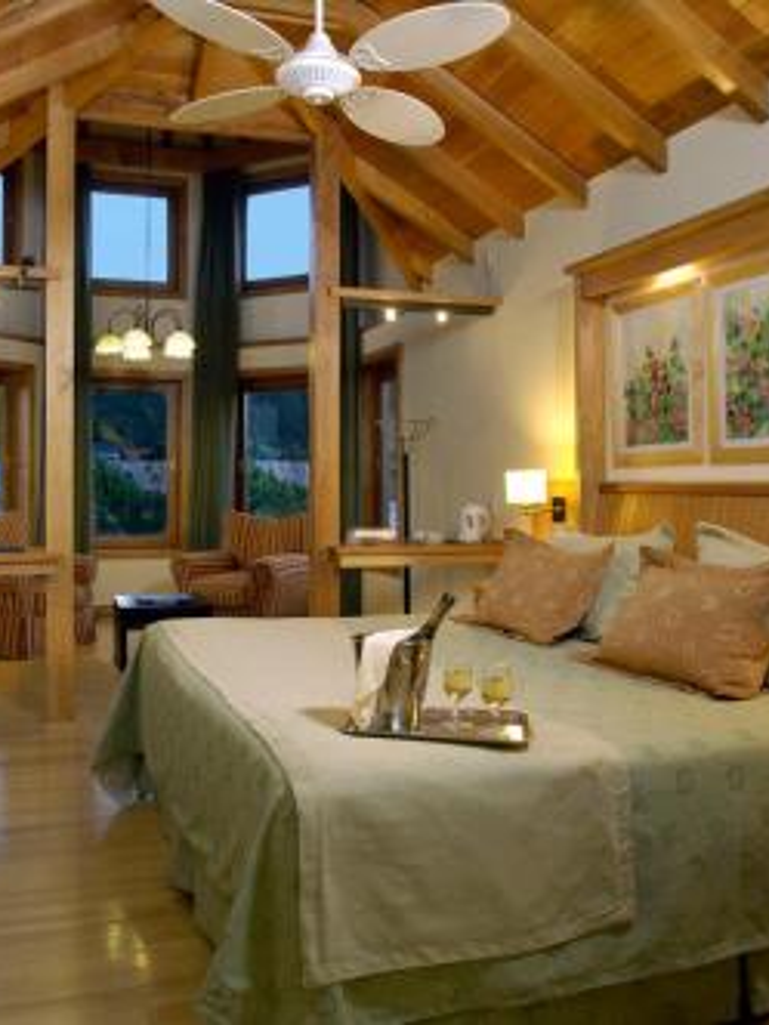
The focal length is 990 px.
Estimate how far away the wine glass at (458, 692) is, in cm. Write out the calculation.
Opposite edges: (459, 665), (459, 714)
Real size ≈ 11.5 cm
Size in pixels = 714 − 665 = 49 px
Distance = focal length × real size ÷ size in pixels = 990 × 11.5 ÷ 49 = 232.3 cm
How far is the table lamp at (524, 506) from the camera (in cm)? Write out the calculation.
Opposite edges: (525, 468), (529, 535)
Real size ≈ 34.1 cm
Size in pixels = √((529 − 525)² + (535 − 468)²) = 67 px
Distance = focal length × real size ÷ size in pixels = 990 × 34.1 ÷ 67 = 503.9 cm
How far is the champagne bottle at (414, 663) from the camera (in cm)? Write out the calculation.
Opposite edges: (442, 593), (400, 734)
Real size ≈ 33.1 cm
Size in pixels = √((442 − 400)² + (734 − 593)²) = 147 px
Distance = focal length × real size ÷ size in pixels = 990 × 33.1 ÷ 147 = 222.9 cm
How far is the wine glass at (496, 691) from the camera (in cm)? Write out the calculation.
Opposite edges: (496, 664), (496, 714)
Real size ≈ 11.3 cm
Size in pixels = 714 − 664 = 50 px
Distance = focal length × real size ÷ size in pixels = 990 × 11.3 ÷ 50 = 223.7 cm
